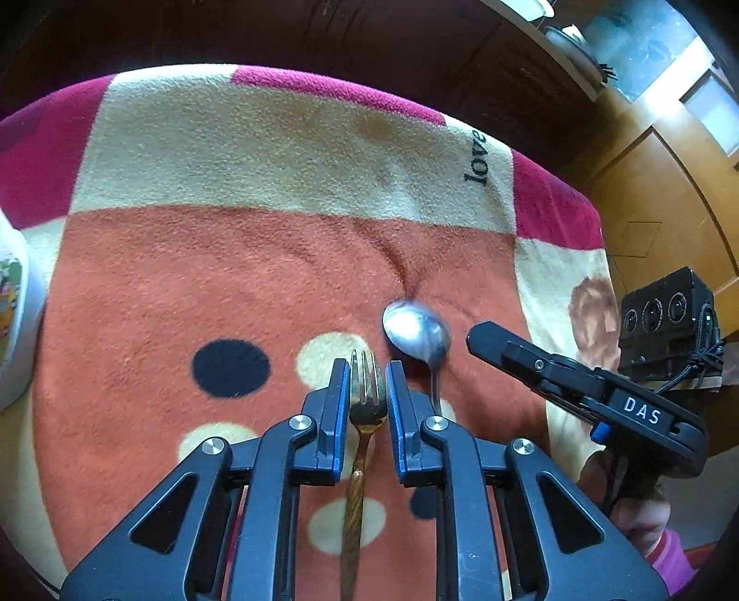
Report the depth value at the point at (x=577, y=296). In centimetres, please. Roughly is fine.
26 cm
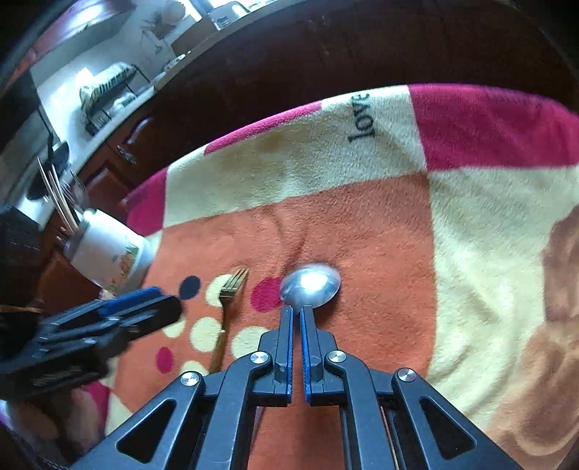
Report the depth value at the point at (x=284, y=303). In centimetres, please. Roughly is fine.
15 cm
